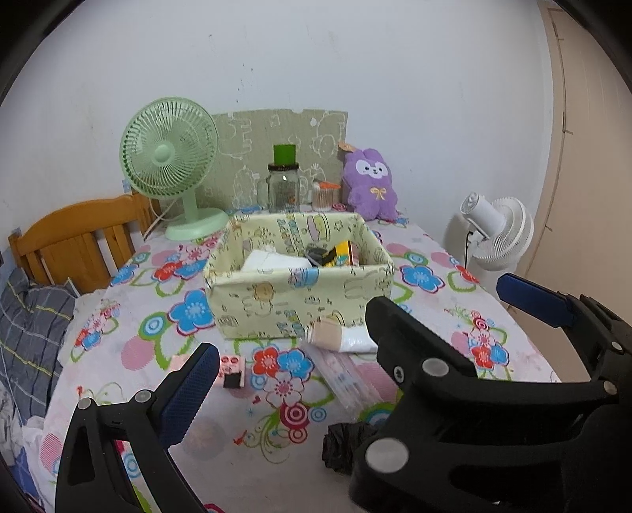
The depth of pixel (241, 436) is 0.18 m.
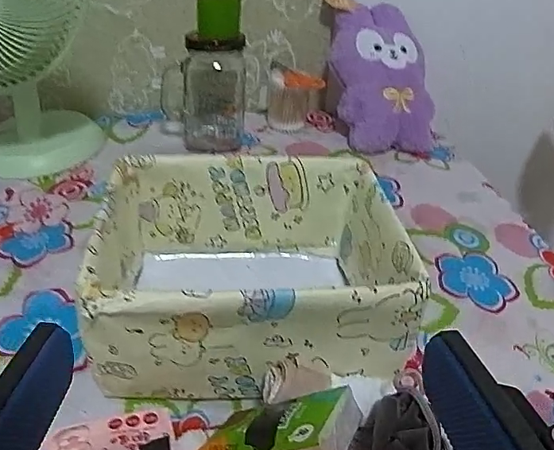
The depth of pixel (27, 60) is 0.42 m.
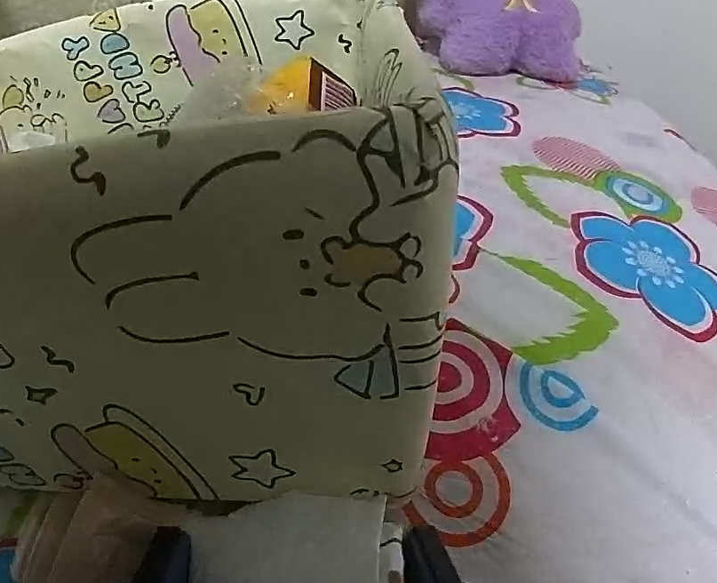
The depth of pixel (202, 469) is 0.11 m.
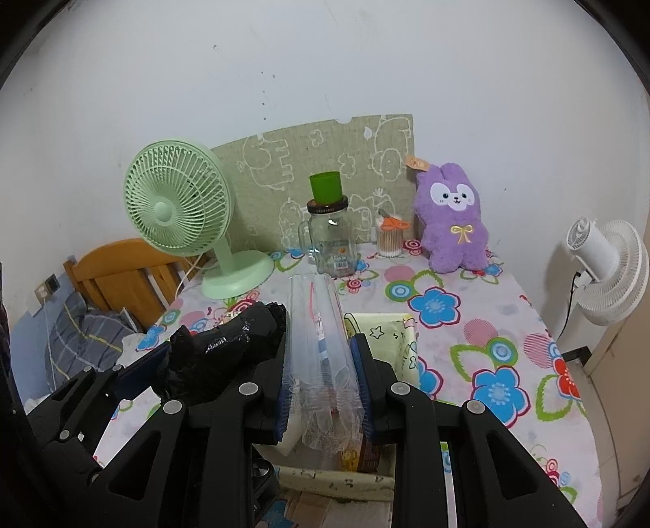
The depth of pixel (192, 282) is 0.56 m.
